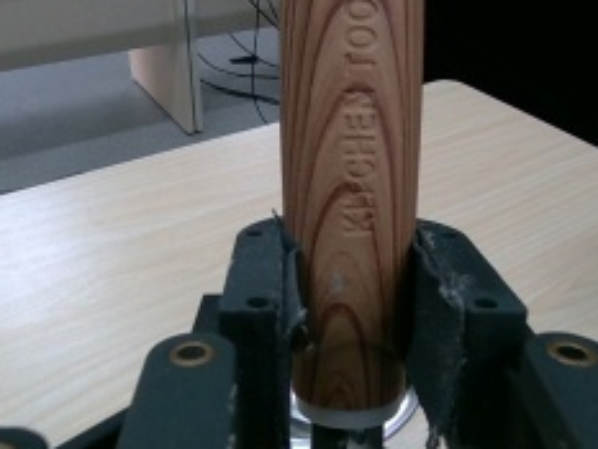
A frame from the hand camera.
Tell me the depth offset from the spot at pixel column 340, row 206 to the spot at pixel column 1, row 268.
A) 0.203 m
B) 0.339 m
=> B)
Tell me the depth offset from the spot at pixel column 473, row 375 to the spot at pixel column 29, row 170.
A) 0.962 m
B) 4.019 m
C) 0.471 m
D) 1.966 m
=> D)
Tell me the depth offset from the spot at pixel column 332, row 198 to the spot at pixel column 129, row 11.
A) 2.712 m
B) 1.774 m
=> B)
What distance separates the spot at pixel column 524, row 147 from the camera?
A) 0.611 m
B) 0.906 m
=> A)
